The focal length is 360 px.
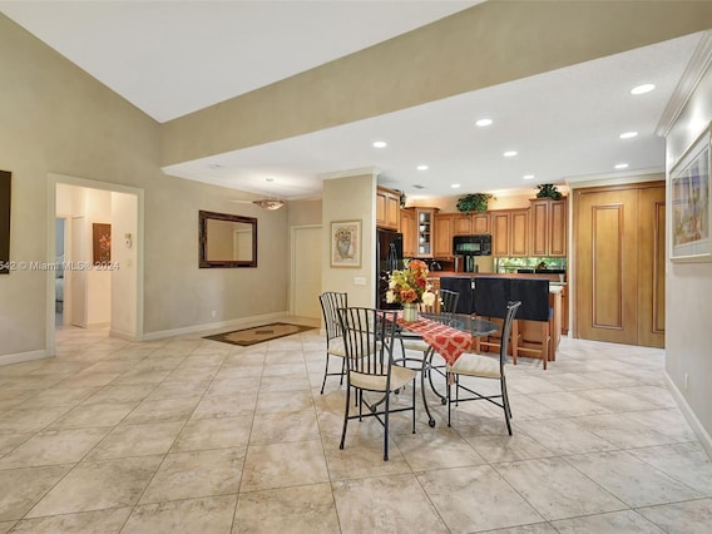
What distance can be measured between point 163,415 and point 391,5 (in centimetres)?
397

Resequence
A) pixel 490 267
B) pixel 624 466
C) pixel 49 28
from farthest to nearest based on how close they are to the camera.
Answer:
pixel 490 267, pixel 49 28, pixel 624 466

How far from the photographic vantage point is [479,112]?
333cm

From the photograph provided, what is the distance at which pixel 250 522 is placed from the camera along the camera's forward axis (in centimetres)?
175

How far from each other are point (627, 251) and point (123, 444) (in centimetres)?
669

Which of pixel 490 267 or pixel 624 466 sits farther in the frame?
pixel 490 267

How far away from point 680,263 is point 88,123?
7.05 metres

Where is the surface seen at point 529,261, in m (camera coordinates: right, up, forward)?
(3.43, 0.11, 7.00)

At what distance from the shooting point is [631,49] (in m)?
2.40

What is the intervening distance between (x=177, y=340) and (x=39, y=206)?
2531 millimetres

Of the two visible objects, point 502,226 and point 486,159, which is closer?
point 486,159

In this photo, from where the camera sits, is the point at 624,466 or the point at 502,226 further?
the point at 502,226

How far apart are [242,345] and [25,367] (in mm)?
2455

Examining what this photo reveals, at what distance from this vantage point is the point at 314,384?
3.69m

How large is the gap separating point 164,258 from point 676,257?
6.58 m

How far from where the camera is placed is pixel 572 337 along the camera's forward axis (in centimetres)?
597

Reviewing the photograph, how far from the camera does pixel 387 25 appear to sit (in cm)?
329

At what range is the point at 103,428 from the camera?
8.97 ft

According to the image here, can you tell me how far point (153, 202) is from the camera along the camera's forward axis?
227 inches

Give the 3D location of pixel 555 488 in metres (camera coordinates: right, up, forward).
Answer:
(1.13, -1.25, 2.01)

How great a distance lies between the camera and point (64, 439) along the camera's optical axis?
2.56 meters

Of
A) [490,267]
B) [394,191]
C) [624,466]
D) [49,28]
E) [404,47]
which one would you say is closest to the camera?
[624,466]

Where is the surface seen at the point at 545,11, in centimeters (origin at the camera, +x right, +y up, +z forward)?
(144, 193, 268)
